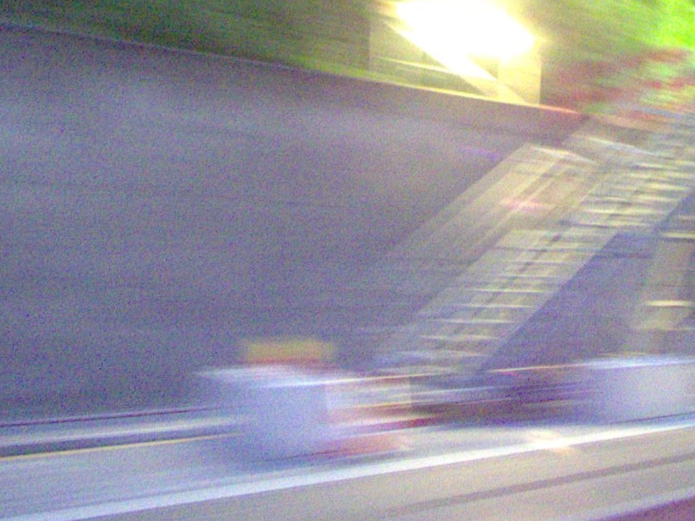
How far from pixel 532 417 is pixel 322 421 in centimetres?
282

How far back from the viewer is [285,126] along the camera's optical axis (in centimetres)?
1079

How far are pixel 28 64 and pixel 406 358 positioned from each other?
5484 mm

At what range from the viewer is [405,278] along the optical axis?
11924 millimetres

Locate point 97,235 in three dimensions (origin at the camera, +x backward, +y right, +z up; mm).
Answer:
(-9923, -2595, 253)

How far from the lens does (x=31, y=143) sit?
9.52 metres

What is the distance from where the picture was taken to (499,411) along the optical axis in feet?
32.2

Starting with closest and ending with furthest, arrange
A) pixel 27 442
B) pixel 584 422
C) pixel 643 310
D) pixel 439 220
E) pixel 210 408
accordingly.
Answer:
pixel 27 442 → pixel 584 422 → pixel 210 408 → pixel 439 220 → pixel 643 310

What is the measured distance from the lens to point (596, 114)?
42.9 feet

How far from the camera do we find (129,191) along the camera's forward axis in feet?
33.0

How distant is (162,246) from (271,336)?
1.62 meters

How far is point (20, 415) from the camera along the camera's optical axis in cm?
906

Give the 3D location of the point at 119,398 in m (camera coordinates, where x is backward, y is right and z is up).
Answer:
(-9.67, -2.34, -1.40)

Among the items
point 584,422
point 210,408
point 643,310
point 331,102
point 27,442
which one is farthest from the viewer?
point 643,310

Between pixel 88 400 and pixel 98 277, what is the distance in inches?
49.7

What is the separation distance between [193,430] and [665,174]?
728cm

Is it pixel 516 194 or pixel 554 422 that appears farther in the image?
pixel 516 194

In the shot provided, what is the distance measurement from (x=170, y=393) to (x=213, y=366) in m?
0.58

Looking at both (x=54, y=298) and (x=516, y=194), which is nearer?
(x=54, y=298)

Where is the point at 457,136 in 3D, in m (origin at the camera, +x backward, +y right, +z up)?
(-11.99, 1.54, 1.65)

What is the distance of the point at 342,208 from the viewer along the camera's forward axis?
11412mm

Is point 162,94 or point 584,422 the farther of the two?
point 162,94

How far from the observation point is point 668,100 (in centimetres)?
1262
